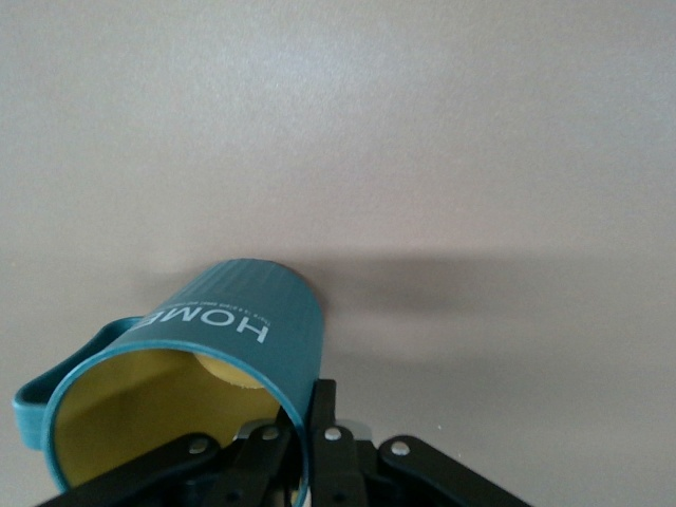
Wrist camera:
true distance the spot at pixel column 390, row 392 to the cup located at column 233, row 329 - 12.6 cm
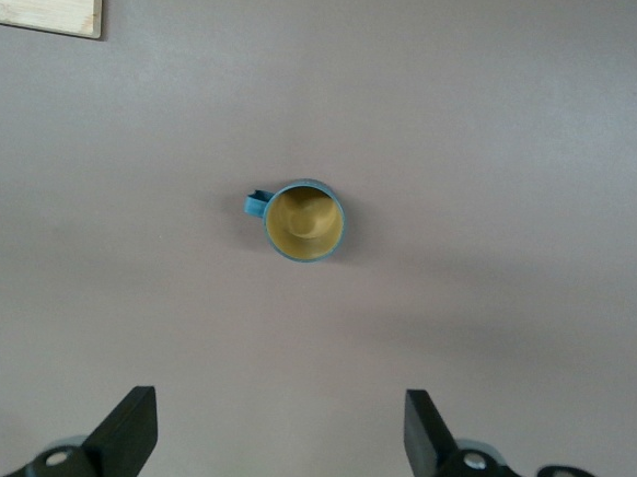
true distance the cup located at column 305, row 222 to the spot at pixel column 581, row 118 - 34.7 cm
